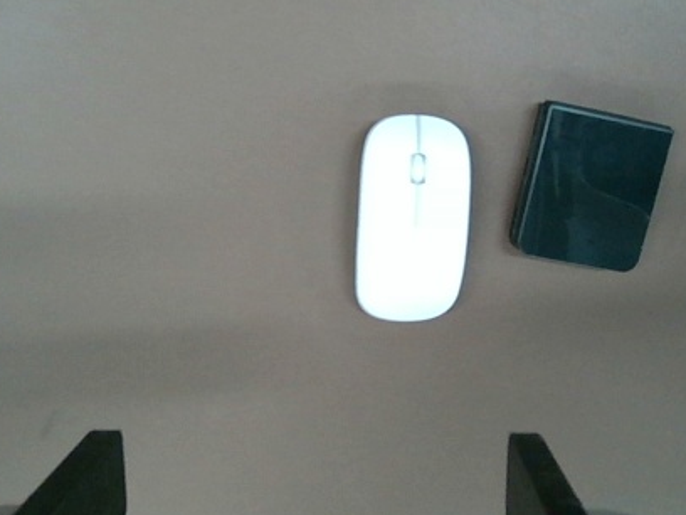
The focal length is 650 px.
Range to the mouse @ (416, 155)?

0.334 m.

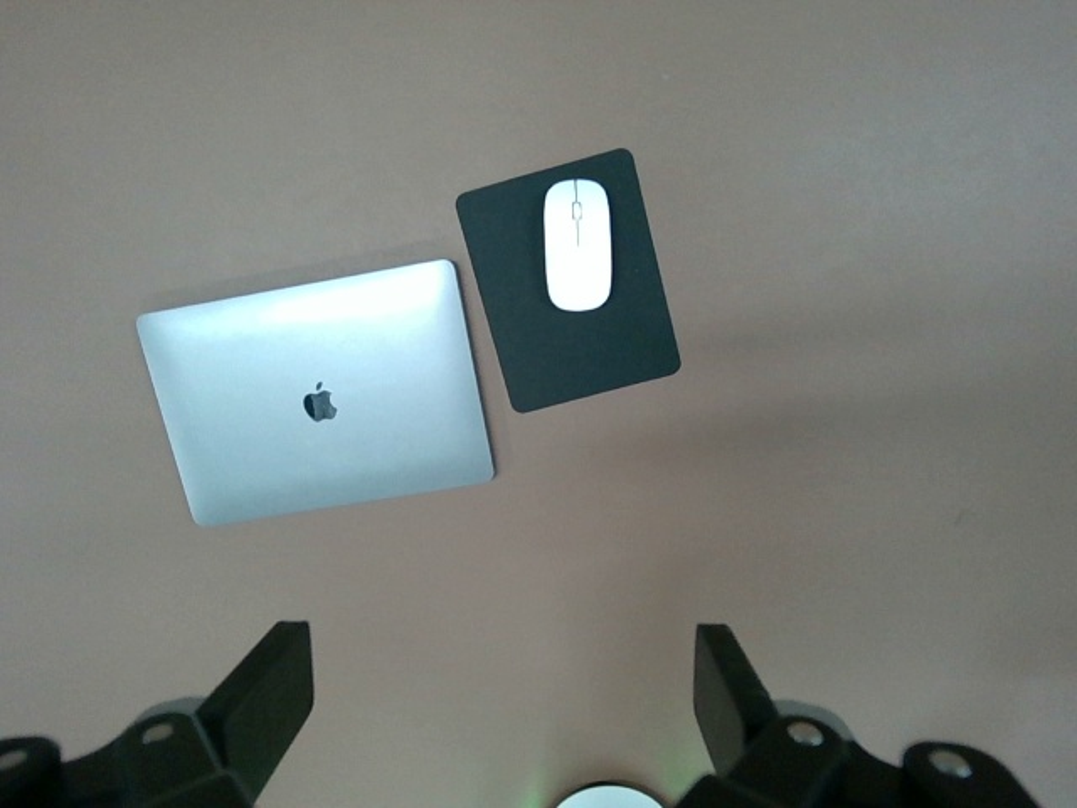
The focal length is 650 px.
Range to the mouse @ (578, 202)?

0.562 m.

